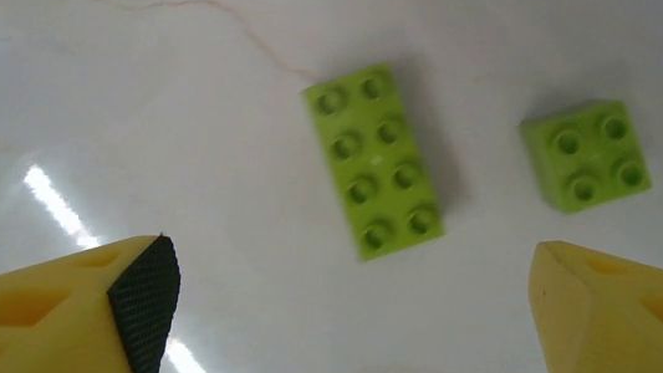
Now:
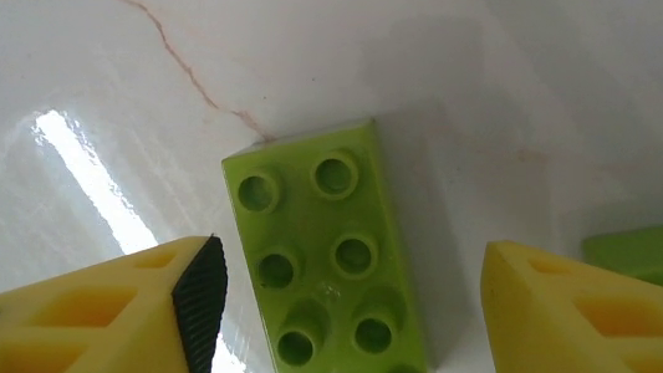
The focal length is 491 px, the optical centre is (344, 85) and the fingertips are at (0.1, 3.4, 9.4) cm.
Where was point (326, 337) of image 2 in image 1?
[376, 185]
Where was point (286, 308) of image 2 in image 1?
[351, 171]
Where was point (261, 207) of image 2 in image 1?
[331, 111]
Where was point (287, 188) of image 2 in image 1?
[345, 99]
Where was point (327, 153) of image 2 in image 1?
[367, 76]
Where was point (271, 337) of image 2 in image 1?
[342, 191]
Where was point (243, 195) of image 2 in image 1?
[319, 107]
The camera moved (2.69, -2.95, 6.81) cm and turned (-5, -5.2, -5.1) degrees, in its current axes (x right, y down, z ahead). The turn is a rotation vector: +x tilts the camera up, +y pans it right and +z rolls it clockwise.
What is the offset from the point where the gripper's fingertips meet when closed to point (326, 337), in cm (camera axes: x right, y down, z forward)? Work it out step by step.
Same point in image 1: (376, 185)
Lens distortion: small
With the camera's turn undone = (376, 185) rotated by (5, 5.2, 5.1) degrees = (413, 146)
Shift in y = 146 - 337 = -191 px
Pixels from centre = 146 - 85 = 61 px
Depth = (focal length * move down - pixels from centre * move ahead) / shift = (491 * (-2.95) - 61 * 6.81) / (-191) = (-1448.45 - 415.41) / (-191) = -1863.86 / (-191) = 9.8 cm
Right of the camera = (x - centre x) * depth / focal length = (326 - 344) * 9.8 / 491 = -0.4 cm
Down from the camera = (y - centre y) * depth / focal length = (337 - 85) * 9.8 / 491 = 5.0 cm
Offset = (right, down, depth) - fingertips = (-0.4, 5.0, 9.8) - (0.1, 3.4, 9.4) = (-0.5, 1.6, 0.4) cm
Between the fingers? maybe
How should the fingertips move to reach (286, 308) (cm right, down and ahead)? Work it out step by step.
Same point in image 1: (351, 171)
Lens distortion: small
With the camera's turn undone = (351, 171) rotated by (5, 5.2, 5.1) degrees = (390, 130)
Shift in y = 130 - 308 = -178 px
Pixels from centre = 130 - 85 = 45 px
Depth = (focal length * move down - pixels from centre * move ahead) / shift = (491 * (-2.95) - 45 * 6.81) / (-178) = (-1448.45 - 306.45) / (-178) = -1754.9 / (-178) = 9.9 cm
Right of the camera = (x - centre x) * depth / focal length = (286 - 344) * 9.9 / 491 = -1.2 cm
Down from the camera = (y - centre y) * depth / focal length = (308 - 85) * 9.9 / 491 = 4.5 cm
Offset = (right, down, depth) - fingertips = (-1.2, 4.5, 9.9) - (0.1, 3.4, 9.4) = (-1.3, 1.1, 0.5) cm
Between the fingers? maybe
